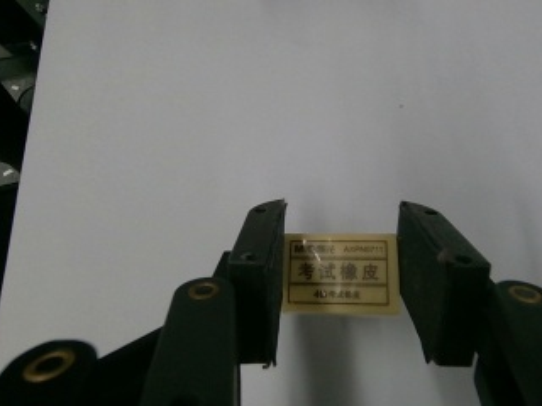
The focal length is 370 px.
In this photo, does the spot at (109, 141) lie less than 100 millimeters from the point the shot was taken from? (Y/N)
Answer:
N
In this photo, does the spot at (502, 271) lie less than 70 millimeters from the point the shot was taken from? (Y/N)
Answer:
N
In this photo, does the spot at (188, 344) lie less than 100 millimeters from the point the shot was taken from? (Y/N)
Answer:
Y
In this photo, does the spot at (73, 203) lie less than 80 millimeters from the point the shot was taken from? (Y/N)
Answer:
N
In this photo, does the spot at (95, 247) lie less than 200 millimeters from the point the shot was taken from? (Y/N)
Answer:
Y
